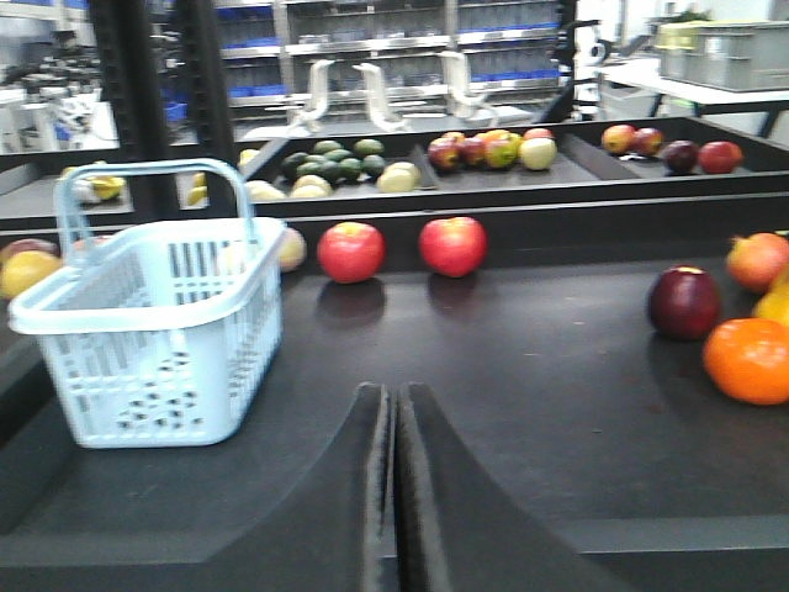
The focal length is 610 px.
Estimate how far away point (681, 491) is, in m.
0.48
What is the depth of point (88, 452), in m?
0.57
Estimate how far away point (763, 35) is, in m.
1.98
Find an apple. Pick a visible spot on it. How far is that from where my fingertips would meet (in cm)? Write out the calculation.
Where the fingertips would meet: pixel (392, 430), depth ≈ 12.0 cm
Apple: pixel (453, 243), depth ≈ 88.2 cm
Forward = object depth - fingertip depth = 88.2 - 12.0 = 76.2 cm
Right of the fingertips ≈ 8.9 cm
Down from the fingertips ≈ -8.1 cm
Straight-line distance = √(forward² + right² + down²) = √(76.2² + 8.9² + (-8.1)²) = 77.1 cm
